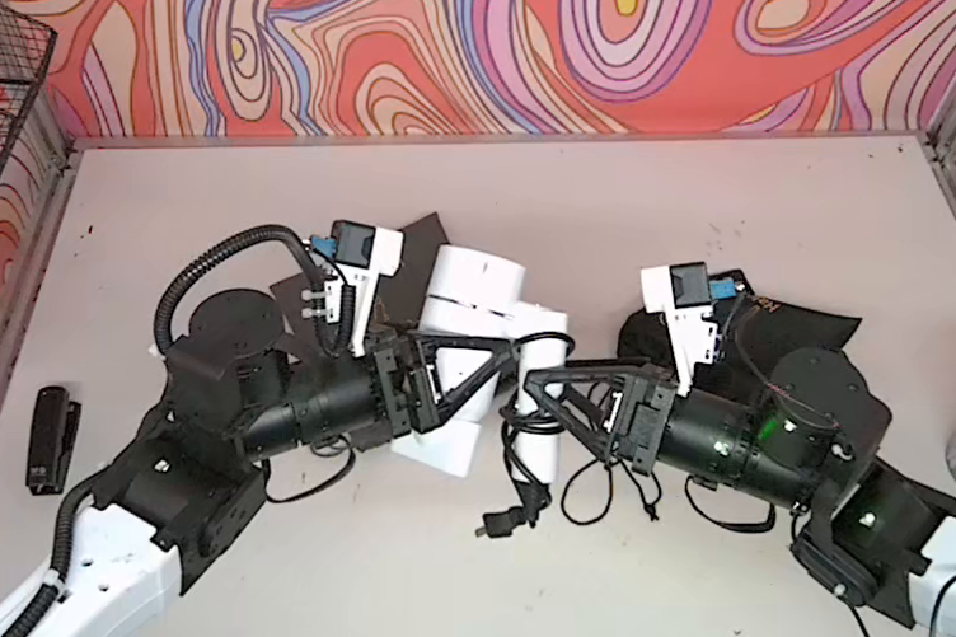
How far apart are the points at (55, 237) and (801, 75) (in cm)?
95.4
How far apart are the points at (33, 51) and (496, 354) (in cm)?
54.7
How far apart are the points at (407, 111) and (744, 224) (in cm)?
45.5
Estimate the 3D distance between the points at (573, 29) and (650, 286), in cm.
57.4
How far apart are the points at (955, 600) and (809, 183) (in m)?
0.75
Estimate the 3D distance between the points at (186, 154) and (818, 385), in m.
0.92
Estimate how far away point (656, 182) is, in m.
1.20
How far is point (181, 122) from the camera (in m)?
1.25
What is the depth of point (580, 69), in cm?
119.7
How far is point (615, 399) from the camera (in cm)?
61.9
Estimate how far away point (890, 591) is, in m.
0.56
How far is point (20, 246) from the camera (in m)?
1.17
